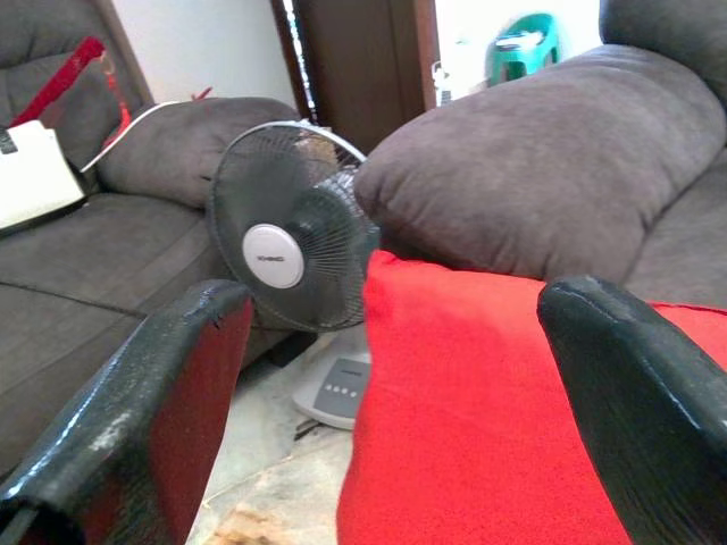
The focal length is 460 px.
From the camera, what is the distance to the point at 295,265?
0.65 meters

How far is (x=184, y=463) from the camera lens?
0.226 ft

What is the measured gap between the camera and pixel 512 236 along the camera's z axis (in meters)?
0.38

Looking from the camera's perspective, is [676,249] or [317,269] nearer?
[676,249]

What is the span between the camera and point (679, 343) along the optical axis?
0.07 meters

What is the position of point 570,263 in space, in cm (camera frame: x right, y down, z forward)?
(16.6, -0.4, 37.0)

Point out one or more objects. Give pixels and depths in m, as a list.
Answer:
- pillow (490, 419): 0.327 m

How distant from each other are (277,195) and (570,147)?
0.40 meters

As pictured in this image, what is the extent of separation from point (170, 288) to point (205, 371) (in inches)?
29.22

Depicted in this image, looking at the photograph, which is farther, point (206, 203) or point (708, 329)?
point (206, 203)

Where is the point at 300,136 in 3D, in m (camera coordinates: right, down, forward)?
(-0.091, -0.183, 0.638)

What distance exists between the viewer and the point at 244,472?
82.8cm

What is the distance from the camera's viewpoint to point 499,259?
38.6 centimetres

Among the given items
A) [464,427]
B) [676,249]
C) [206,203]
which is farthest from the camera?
[206,203]

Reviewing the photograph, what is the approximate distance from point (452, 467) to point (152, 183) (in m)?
0.78

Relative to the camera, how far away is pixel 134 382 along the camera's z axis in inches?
2.41

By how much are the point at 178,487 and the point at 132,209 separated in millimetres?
896

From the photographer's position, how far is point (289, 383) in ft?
3.29
